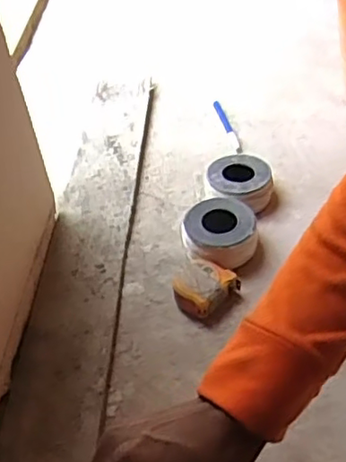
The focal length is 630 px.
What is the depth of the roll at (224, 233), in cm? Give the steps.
Endpoints: (181, 233), (258, 233)
Real size ≈ 9.5 cm
Apparent size = 258 - 181 = 77 px
Depth = focal length · real size / apparent size = 630 · 9.5 / 77 = 77.7 cm
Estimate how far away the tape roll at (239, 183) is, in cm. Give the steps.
Endpoints: (205, 183), (273, 183)
Real size ≈ 9.1 cm
Apparent size = 273 - 205 = 68 px
Depth = focal length · real size / apparent size = 630 · 9.1 / 68 = 84.3 cm
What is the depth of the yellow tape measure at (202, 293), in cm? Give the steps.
Endpoints: (182, 312), (231, 270)
Real size ≈ 7.4 cm
Apparent size = √((231 - 182)² + (312 - 270)²) = 65 px
Depth = focal length · real size / apparent size = 630 · 7.4 / 65 = 71.7 cm
